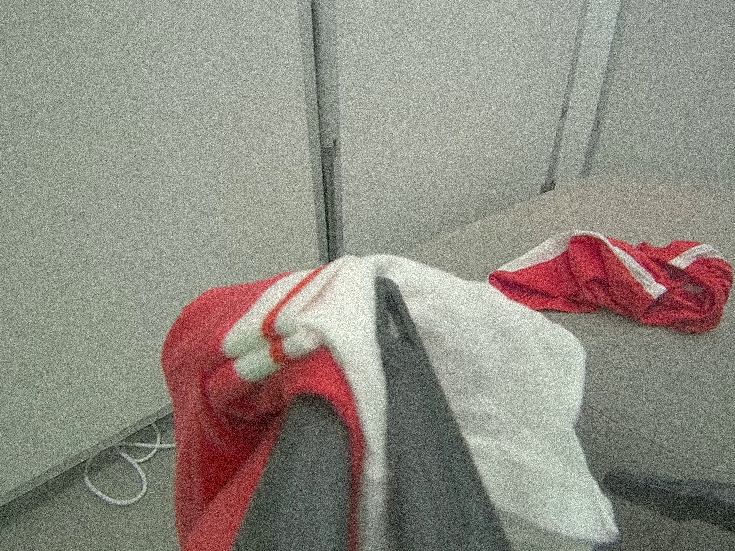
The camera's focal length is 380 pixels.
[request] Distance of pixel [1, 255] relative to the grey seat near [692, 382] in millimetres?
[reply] 825 mm
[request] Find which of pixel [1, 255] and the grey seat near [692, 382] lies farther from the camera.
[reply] Pixel [1, 255]
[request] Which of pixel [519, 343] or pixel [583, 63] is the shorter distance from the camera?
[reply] Pixel [519, 343]
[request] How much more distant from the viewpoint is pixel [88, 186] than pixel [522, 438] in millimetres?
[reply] 406 mm
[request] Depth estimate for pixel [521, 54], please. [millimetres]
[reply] 1066 mm
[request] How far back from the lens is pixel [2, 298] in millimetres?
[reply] 490 mm
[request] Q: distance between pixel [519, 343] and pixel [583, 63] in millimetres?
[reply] 1524 mm
